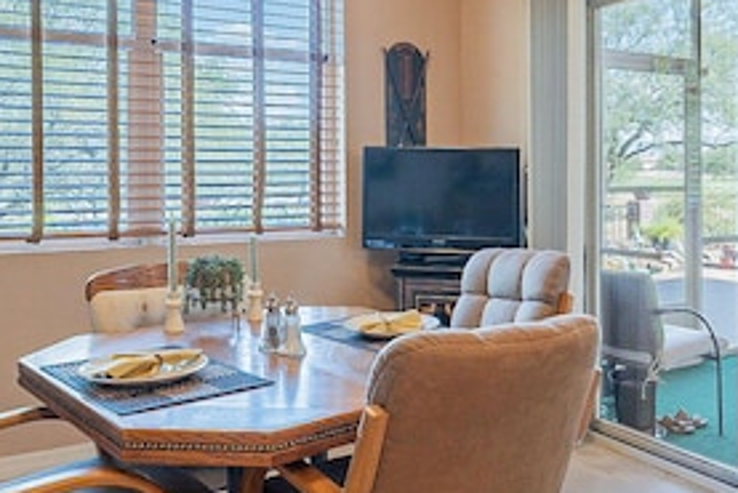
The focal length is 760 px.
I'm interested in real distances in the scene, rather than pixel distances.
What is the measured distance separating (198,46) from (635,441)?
285cm

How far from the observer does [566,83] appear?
369 centimetres

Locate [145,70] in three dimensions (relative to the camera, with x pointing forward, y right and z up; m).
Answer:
(3.72, -1.05, 0.85)

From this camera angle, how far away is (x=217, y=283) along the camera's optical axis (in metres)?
2.82

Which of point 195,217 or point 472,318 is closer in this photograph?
point 472,318

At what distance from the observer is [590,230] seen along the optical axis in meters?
3.77

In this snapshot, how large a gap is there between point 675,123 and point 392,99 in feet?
5.14

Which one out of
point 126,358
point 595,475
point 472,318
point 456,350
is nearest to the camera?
point 456,350

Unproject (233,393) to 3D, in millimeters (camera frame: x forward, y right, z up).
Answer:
(1912, -312, -341)

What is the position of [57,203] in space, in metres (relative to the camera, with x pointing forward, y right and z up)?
(3.62, -1.38, 0.21)

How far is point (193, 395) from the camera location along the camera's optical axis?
1.89 meters

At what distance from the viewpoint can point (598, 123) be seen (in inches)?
146

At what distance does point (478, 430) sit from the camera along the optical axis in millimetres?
1521

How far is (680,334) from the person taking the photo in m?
3.49

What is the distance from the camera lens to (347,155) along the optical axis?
4.17 metres

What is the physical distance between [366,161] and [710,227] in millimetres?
1753

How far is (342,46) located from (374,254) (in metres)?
1.16

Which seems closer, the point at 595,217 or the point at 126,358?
the point at 126,358

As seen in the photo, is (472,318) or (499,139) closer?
(472,318)

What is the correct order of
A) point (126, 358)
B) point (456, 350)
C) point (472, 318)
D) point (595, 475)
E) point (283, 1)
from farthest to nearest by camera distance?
point (283, 1), point (595, 475), point (472, 318), point (126, 358), point (456, 350)

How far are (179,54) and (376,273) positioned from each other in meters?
1.55

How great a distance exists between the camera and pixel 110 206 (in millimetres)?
3710

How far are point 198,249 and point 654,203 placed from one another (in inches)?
87.6
